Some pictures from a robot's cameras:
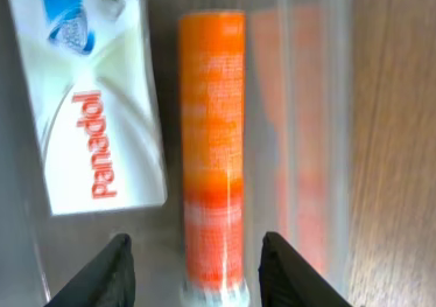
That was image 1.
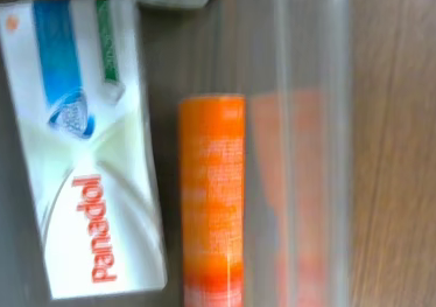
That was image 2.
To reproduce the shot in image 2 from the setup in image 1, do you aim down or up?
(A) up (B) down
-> (A) up
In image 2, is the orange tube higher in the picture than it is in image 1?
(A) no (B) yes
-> (A) no
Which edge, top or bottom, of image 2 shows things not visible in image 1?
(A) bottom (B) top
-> (B) top
